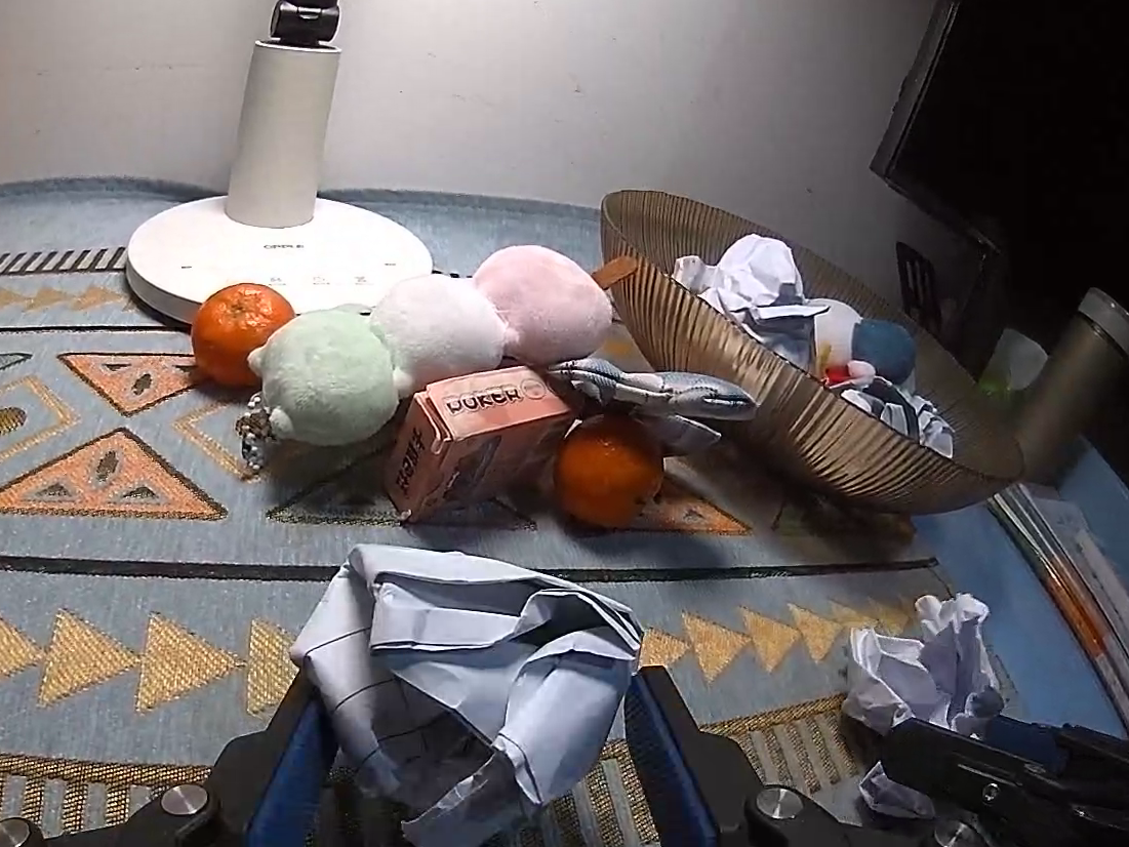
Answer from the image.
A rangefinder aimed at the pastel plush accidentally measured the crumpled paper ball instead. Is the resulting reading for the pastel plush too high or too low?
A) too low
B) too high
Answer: A)
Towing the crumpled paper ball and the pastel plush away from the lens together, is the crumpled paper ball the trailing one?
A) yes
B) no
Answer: A)
